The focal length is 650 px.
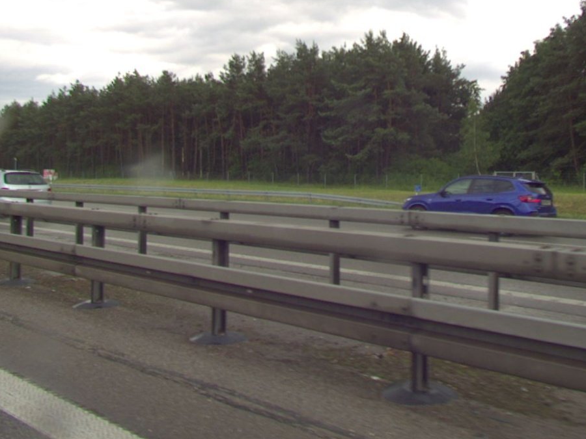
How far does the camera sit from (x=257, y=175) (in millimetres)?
72958

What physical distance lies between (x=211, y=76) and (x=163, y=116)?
8337mm

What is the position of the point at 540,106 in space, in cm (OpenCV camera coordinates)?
(2059, -912, 5256)

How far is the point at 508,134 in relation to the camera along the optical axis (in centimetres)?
5888

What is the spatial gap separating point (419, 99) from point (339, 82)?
10050mm

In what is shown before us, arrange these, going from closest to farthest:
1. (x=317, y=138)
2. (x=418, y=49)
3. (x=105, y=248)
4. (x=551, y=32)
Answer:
(x=105, y=248), (x=551, y=32), (x=317, y=138), (x=418, y=49)

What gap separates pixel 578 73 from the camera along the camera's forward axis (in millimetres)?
50282

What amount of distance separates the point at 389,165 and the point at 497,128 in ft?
40.0

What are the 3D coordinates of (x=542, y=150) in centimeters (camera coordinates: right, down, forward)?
(2012, -538, 5115)

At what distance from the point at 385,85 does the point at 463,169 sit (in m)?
10.9

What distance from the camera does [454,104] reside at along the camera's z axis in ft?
228

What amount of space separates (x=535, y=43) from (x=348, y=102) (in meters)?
19.7

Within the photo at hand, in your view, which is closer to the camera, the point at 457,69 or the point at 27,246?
the point at 27,246

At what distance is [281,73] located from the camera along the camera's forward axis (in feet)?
211

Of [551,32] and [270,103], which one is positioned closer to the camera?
[551,32]

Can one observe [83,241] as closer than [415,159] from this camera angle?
Yes

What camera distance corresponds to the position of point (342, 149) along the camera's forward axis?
193ft

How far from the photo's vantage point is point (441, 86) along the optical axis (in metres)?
61.4

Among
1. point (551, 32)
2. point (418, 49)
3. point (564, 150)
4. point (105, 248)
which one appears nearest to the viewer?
point (105, 248)

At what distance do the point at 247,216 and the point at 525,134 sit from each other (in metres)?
55.6

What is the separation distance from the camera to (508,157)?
57678 mm

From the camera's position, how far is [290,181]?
67.3 metres

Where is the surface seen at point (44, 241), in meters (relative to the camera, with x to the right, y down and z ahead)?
(-5.18, 0.42, 13.98)
